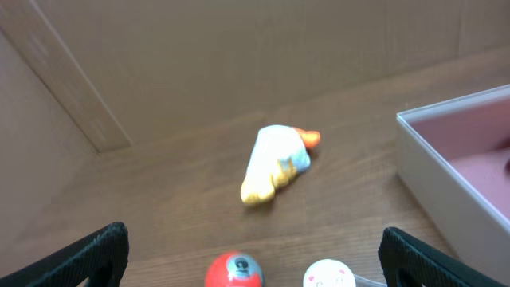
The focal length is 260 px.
If I tell you to grab whichever is farther right in the image, which do you take, the red ball at <234, 270> or the round pig-faced rattle at <328, 273>? Answer: the round pig-faced rattle
To get the red ball at <234, 270> sliding away from the round pig-faced rattle at <328, 273>, which side of it do I hit, left or right, camera view? Answer: right
